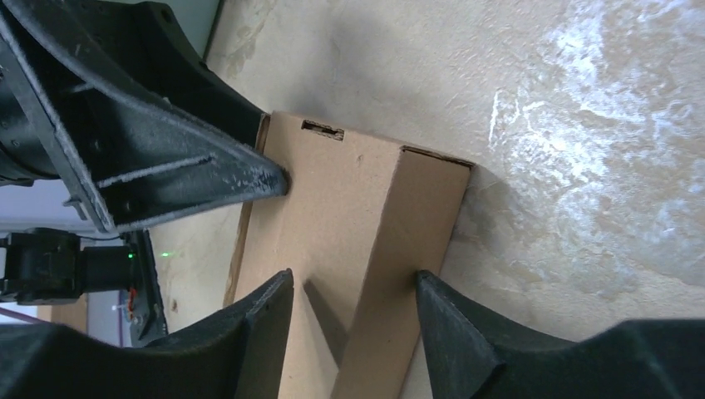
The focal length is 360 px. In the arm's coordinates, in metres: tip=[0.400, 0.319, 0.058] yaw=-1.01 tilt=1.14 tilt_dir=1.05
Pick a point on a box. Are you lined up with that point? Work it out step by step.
Box: pixel (358, 228)
Spot straight below the gripper: (354, 268)
Offset right in the image ~ 0.014 m
Offset up in the image ~ 0.016 m
Image right, in the arm's axes = (cos(yaw), sin(yaw)) = (cos(-1.01), sin(-1.01)) = (0.532, -0.847)
Image up, in the arm's axes = (-sin(yaw), cos(yaw)) = (0.847, 0.532)
Move = offset right * image right + offset up * image up = 0.014 * (0.532, -0.847) + 0.016 * (0.847, 0.532) = (0.021, -0.003) m
New position = tip + move = (0.400, 0.319) + (0.021, -0.003) = (0.421, 0.316) m
Length of the move = sqrt(0.021**2 + (-0.003)**2) = 0.021 m
Lined up (within 0.02 m)? 0.021 >= 0.02, so no
